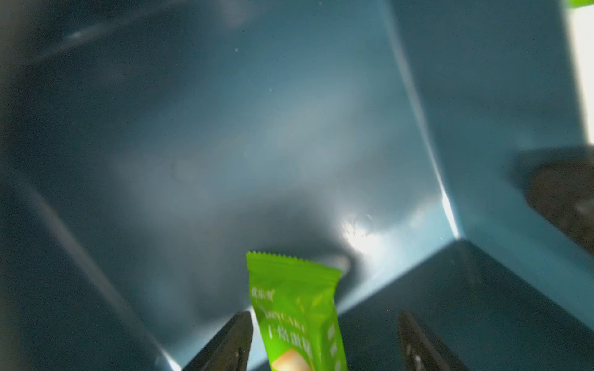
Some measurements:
Question: Please report the distance between the lens and the point at (415,137).
Answer: About 0.120m.

Question: How distant is the point at (415,137) from the point at (490,141)?
Answer: About 0.034m.

Question: Where along the depth axis is the point at (301,158), counting from the camera?
Answer: About 0.111m.

Question: For this image, determine the depth of the point at (286,26).
Answer: About 0.101m.

Question: Give the depth of the point at (339,208) relative to the camera.
Answer: About 0.120m.

Question: What's the camera depth reading for the point at (174,137)?
Answer: About 0.101m.

Question: Where along the depth axis is the point at (309,171), counting from the camera?
Answer: About 0.113m.

